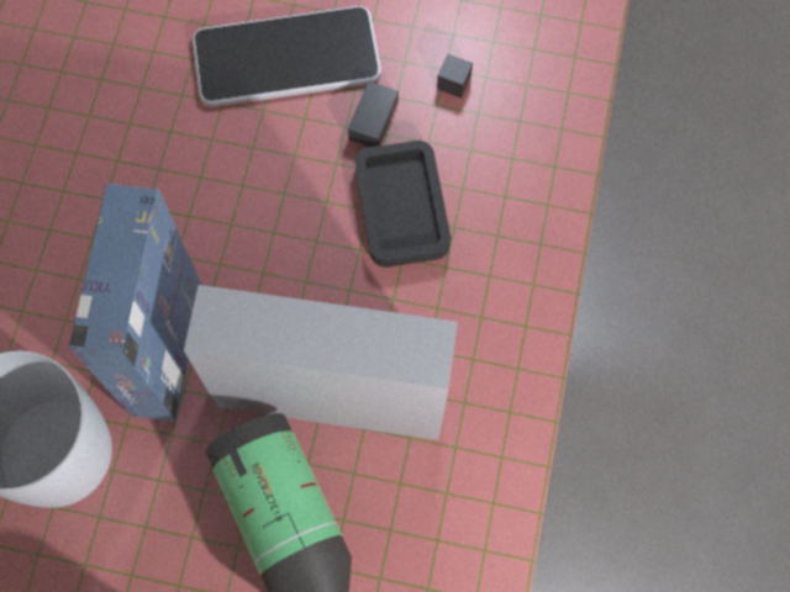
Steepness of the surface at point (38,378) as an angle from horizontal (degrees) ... 87
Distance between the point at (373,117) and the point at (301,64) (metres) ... 0.086
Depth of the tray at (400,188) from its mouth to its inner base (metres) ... 0.008
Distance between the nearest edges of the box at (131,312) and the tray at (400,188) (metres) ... 0.138
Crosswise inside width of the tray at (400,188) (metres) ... 0.050
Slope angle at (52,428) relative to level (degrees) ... 0
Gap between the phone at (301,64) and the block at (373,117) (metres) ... 0.007
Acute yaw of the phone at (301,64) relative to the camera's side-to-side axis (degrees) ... 10
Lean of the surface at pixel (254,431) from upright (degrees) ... 77
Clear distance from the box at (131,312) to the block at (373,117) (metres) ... 0.176
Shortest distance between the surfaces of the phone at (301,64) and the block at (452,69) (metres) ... 0.050
